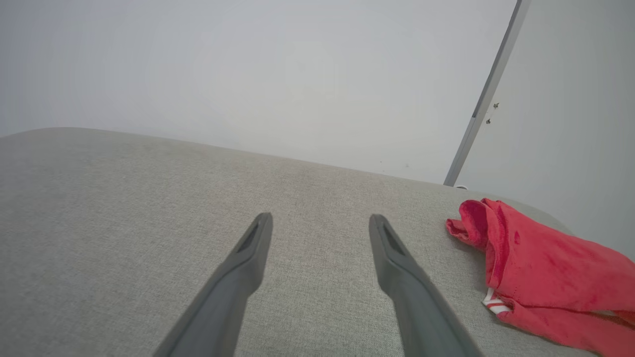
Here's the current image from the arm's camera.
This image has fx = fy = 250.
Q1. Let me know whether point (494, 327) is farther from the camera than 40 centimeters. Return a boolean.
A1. False

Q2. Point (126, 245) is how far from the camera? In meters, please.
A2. 0.225 meters.

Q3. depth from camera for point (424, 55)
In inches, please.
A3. 19.6 inches.

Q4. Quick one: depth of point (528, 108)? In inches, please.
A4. 22.4 inches.

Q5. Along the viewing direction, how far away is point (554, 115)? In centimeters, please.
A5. 56.7 centimeters.

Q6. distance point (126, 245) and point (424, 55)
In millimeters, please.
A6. 578 millimeters.

